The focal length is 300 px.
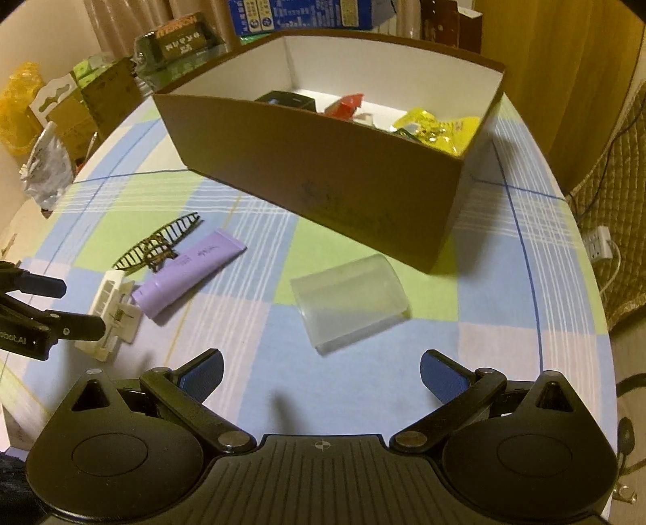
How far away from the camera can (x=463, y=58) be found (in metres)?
0.274

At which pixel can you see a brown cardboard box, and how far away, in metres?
[323, 177], 0.238 metres

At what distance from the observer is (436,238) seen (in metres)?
0.215

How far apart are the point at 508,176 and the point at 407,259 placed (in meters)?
0.204

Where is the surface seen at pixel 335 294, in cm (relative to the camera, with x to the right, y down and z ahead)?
(1.0, 1.1, 23.0)

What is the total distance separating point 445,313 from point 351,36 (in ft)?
1.316

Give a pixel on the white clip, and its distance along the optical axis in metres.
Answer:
(110, 318), 0.234 metres

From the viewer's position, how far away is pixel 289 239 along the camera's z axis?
29.4 cm

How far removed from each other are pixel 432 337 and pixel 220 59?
43.9 centimetres

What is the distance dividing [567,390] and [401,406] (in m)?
0.151

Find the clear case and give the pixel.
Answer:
(349,297)

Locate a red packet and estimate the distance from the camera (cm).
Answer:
[345,105], 35.2 cm

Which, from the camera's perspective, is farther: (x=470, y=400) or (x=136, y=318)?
(x=136, y=318)

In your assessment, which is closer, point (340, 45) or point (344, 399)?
point (344, 399)

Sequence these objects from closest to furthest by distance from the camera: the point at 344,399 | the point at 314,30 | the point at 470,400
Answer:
the point at 470,400, the point at 344,399, the point at 314,30

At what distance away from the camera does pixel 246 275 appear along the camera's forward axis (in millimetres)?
276

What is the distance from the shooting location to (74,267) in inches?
12.29

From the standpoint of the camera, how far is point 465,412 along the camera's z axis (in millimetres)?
65

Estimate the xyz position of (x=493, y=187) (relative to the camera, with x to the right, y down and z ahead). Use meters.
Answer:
(0.203, -0.110, 0.306)

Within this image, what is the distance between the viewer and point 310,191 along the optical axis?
263 mm

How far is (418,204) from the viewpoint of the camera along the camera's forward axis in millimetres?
198

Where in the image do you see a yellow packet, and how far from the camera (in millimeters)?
(439,129), 336 millimeters
